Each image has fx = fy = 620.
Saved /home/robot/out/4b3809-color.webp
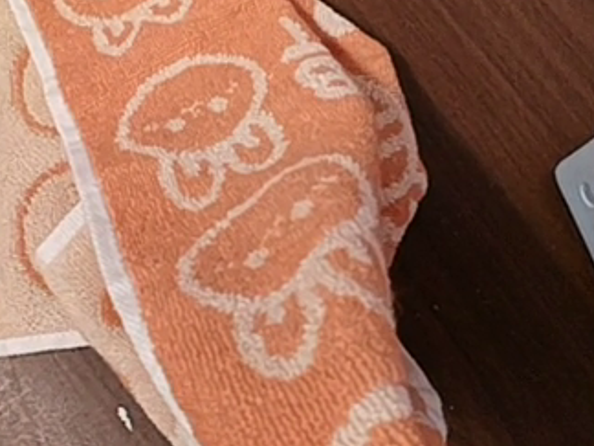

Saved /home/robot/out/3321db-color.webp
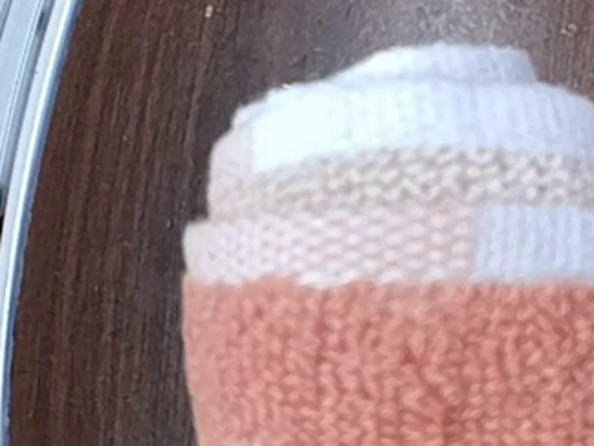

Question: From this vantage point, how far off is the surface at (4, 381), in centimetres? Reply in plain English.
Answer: Roughly 16.7cm.

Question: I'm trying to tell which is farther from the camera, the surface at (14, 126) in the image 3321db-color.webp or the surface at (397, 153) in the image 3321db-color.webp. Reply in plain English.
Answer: The surface at (14, 126) in the image 3321db-color.webp lies farther out.

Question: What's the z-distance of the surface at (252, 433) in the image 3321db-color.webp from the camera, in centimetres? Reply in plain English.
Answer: Estimated at 5.1cm.

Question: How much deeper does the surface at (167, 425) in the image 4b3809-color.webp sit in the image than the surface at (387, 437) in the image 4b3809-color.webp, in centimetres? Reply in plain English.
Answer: Close to 11.2cm.

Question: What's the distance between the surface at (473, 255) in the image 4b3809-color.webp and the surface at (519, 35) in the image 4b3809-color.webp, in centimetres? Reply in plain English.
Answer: Looks like 9.3cm.

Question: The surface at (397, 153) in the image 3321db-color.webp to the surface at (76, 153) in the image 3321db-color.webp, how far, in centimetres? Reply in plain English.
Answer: roughly 12.7cm

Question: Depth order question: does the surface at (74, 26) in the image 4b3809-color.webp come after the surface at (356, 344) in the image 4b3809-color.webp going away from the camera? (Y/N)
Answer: Y

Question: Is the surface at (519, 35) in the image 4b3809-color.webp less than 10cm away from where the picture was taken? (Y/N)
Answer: N

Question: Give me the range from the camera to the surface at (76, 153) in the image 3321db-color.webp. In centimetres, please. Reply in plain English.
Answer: Roughly 15.8cm.

